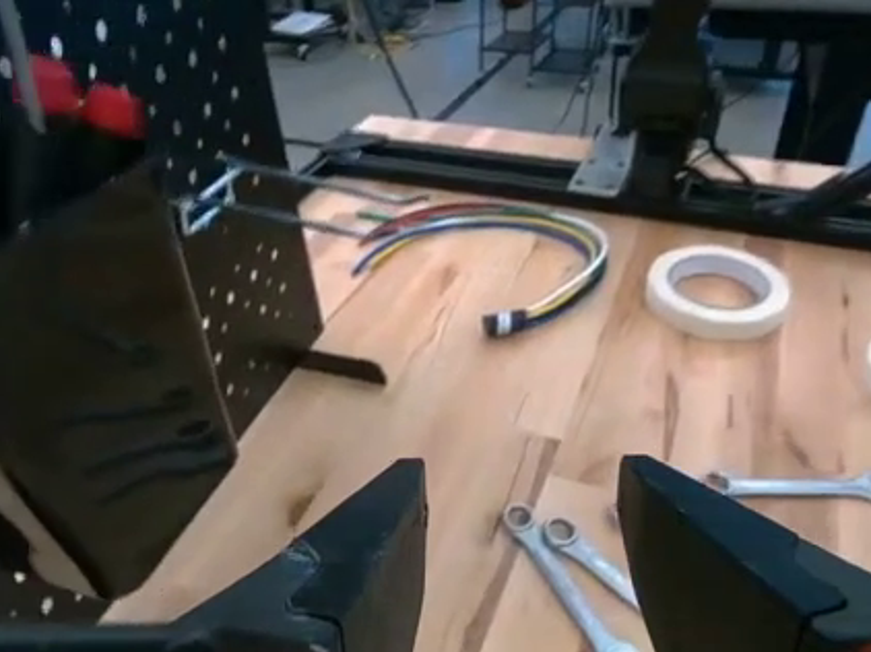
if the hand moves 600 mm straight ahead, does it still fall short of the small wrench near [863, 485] no
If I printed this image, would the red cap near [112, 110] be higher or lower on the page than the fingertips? higher
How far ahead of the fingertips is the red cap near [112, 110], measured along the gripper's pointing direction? 3.8 in
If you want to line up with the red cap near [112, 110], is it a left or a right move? left
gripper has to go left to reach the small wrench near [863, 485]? no
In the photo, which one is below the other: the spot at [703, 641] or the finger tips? the spot at [703, 641]
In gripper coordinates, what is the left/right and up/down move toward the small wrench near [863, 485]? 9.2 in to the right, 5.7 in down
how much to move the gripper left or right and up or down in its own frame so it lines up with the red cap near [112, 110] 4.2 in to the left, 2.4 in up
